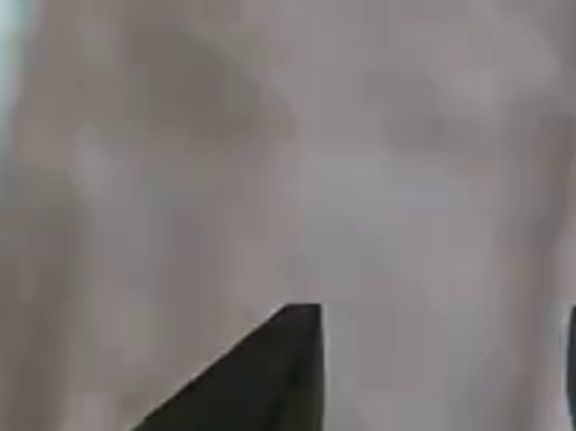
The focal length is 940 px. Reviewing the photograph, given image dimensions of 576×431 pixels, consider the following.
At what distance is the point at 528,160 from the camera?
0.178m

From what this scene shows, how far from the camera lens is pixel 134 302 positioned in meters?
0.189

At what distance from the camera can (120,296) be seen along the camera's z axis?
18.9cm

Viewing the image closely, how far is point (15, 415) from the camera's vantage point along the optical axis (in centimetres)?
19.1

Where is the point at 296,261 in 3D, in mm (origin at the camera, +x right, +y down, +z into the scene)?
(2, 9, 184)

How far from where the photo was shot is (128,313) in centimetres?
18.9

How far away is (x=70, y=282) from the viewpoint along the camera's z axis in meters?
0.191

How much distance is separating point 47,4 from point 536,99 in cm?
10.1

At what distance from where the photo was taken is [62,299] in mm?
191

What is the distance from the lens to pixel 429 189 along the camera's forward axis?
18.0 cm

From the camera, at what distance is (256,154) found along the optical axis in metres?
0.186

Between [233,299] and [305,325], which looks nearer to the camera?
[305,325]

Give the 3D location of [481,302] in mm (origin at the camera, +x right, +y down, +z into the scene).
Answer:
(37, 17, 178)

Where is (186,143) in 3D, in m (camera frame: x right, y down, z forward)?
(-0.020, -0.015, 0.189)

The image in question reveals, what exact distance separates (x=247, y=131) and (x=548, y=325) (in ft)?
0.228

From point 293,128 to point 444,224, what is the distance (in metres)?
0.035

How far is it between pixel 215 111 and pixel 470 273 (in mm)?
59

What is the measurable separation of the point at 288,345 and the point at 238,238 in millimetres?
97

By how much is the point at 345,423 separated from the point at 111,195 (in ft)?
0.212
